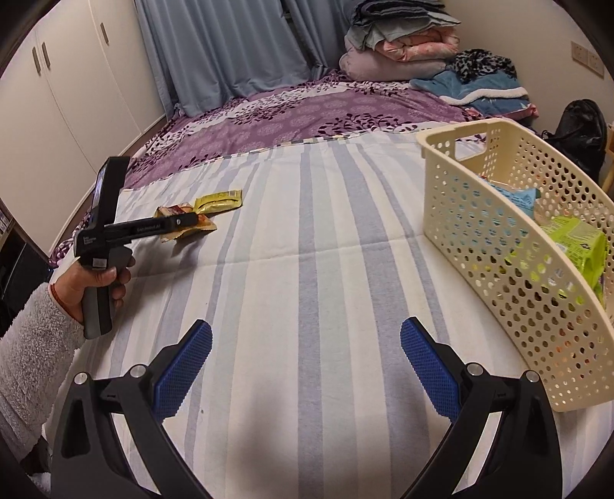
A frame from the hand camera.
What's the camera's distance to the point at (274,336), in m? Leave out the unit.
0.190

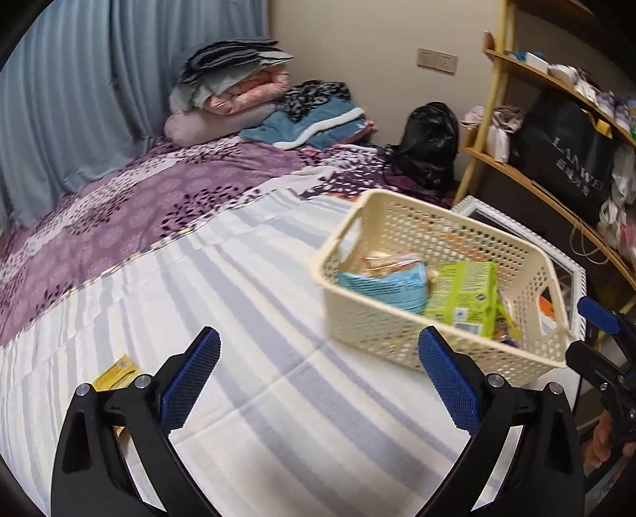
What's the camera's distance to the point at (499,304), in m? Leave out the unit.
0.240

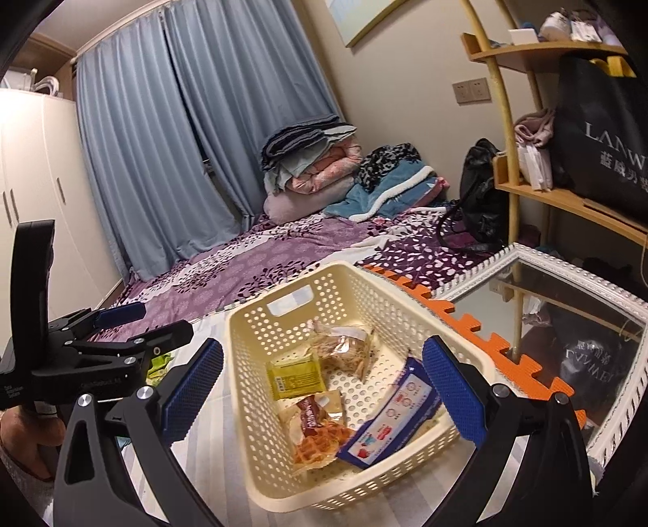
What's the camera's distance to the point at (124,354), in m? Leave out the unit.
0.106

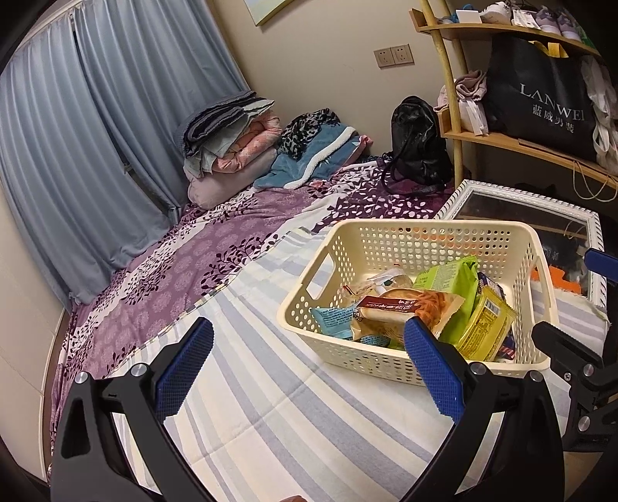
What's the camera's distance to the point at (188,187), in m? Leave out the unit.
1.360

